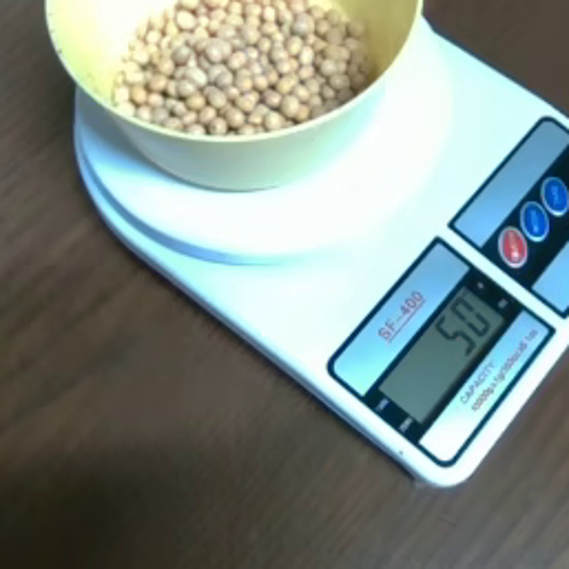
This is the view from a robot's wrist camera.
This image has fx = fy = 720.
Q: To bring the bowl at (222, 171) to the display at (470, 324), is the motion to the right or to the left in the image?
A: right
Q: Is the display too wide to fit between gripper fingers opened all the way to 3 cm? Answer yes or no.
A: no
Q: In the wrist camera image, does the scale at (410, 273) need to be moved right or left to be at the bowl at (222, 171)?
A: left
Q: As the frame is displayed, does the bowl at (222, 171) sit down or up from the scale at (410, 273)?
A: up
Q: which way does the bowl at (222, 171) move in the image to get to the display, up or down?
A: down
